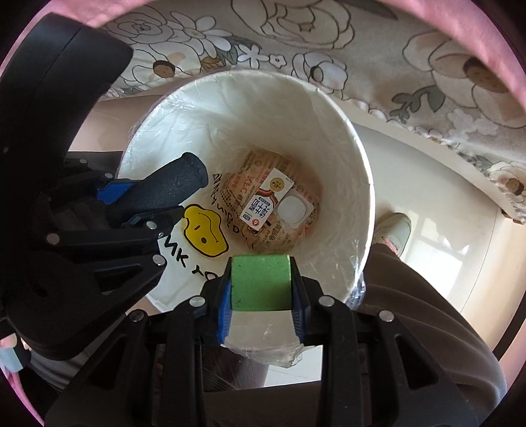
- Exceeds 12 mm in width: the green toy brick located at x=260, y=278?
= yes
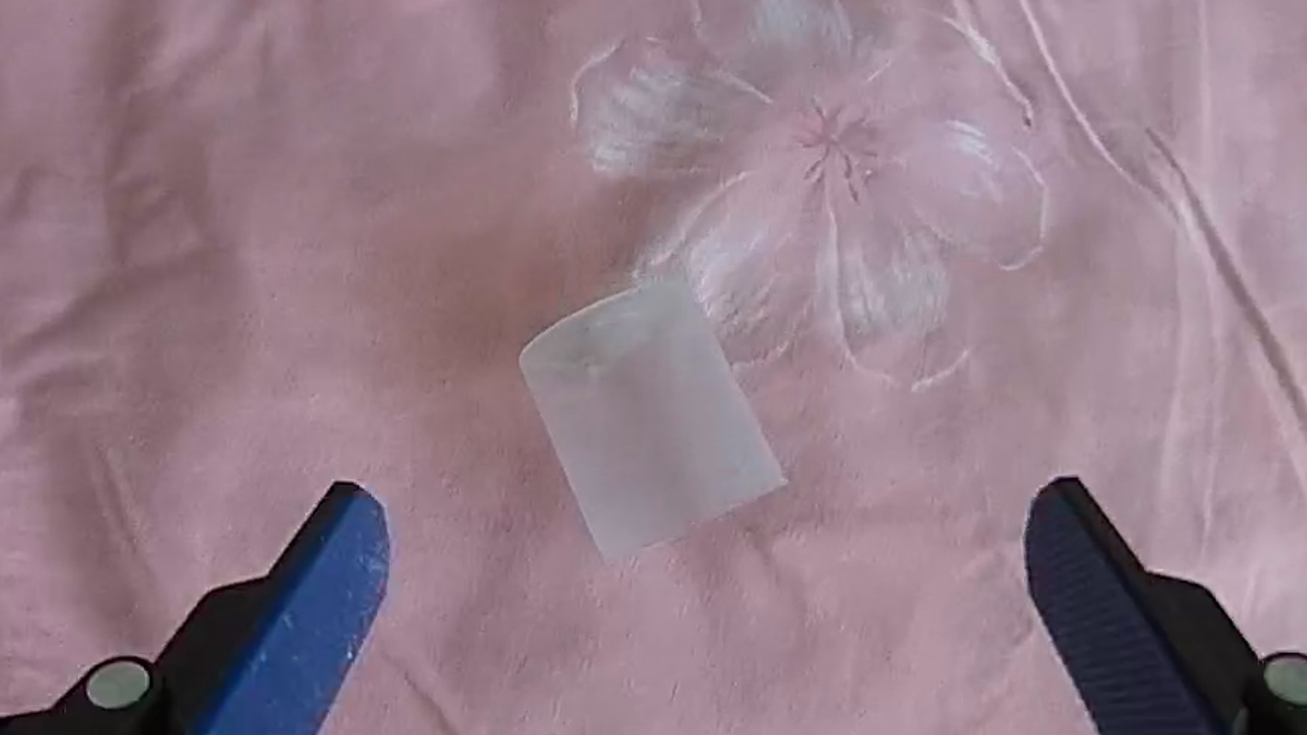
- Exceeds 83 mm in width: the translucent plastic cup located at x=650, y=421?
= no
